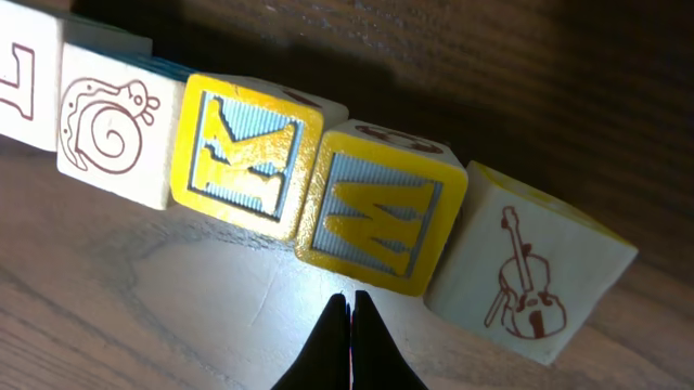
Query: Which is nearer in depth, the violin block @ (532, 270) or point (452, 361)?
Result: the violin block @ (532, 270)
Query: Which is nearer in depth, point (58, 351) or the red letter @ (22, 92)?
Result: the red letter @ (22, 92)
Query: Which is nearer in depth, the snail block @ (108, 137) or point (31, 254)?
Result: the snail block @ (108, 137)
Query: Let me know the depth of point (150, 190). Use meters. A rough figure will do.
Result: 0.08 meters
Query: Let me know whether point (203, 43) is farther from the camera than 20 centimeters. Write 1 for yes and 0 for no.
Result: 0
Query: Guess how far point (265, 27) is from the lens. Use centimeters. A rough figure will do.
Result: 9 centimeters
